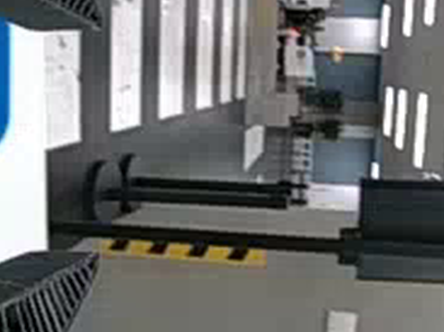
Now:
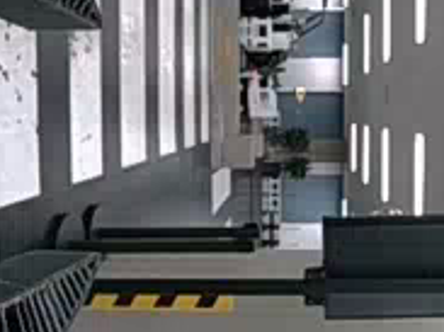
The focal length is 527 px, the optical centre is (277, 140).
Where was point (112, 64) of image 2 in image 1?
[153, 15]
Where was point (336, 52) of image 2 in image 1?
[376, 12]
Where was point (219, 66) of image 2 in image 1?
[257, 22]
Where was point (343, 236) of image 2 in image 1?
[381, 198]
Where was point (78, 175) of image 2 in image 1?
[117, 124]
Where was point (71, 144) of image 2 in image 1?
[111, 93]
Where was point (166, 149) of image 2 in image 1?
[202, 103]
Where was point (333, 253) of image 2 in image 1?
[369, 214]
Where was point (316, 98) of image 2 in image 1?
[354, 59]
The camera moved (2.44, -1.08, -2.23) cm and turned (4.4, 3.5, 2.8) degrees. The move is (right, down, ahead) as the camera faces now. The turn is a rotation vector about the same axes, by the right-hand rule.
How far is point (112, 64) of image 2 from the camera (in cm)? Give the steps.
In image 1: (153, 15)
Lens distortion: small
With the camera's turn undone = (153, 15) rotated by (-4.4, -3.5, -2.8) degrees = (116, 62)
Shift in x = 116 - 112 = 4 px, too small to triangulate
Estimated depth ~ 309.2 cm
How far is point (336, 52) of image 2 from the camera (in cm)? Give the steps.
In image 1: (376, 12)
Lens distortion: small
With the camera's turn undone = (376, 12) rotated by (-4.4, -3.5, -2.8) degrees = (337, 51)
Shift in x = 337 - 336 = 1 px, too small to triangulate
Estimated depth ~ 1233.6 cm
